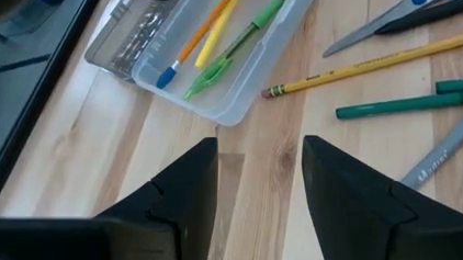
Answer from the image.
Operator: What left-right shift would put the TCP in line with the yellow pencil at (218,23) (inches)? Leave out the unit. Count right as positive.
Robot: -0.9
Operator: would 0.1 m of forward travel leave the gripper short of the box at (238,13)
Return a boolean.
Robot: true
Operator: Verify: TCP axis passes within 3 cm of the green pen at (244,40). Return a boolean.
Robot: true
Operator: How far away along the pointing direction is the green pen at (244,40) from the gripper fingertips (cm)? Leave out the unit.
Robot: 23.8
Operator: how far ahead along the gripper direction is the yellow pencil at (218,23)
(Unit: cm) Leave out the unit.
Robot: 27.0
